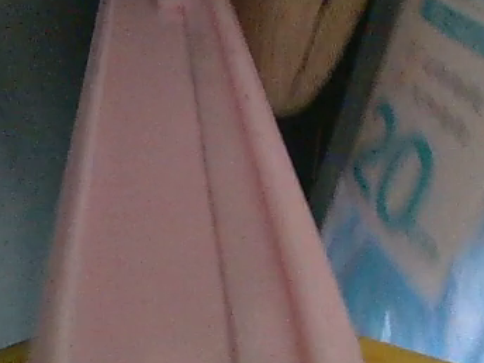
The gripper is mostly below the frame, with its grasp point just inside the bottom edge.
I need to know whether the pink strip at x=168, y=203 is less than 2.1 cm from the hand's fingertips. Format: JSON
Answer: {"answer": false}
